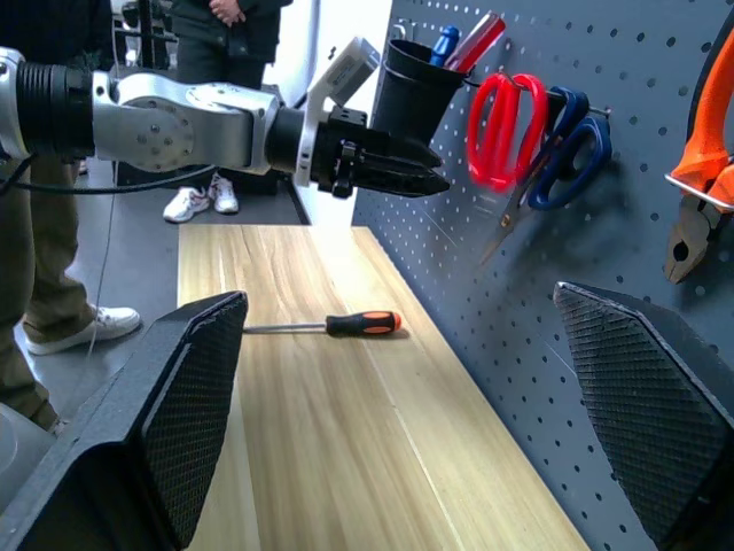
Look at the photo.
> Measure how far the surface at (470,225) and the surface at (475,292) are from each other.
A. 118 mm B. 72 mm
B. 72 mm
> For my depth test, please say which of the surface at (710,285) and the surface at (718,204) is the farther object.
A. the surface at (718,204) B. the surface at (710,285)
B. the surface at (710,285)
> How far back from the lens is the surface at (470,225)?
A. 1089 mm B. 1624 mm C. 490 mm D. 731 mm
C. 490 mm
> Quick one: the surface at (696,386) or the surface at (489,466), which is farther out from the camera?
A. the surface at (696,386) B. the surface at (489,466)
B. the surface at (489,466)
> Which one is less deep in the scene, the surface at (475,292) or the surface at (212,157)?
A. the surface at (475,292) B. the surface at (212,157)
B. the surface at (212,157)
> If I drew a straight line from the surface at (710,285) to the surface at (489,466), how long would it be?
A. 395 mm B. 229 mm
B. 229 mm
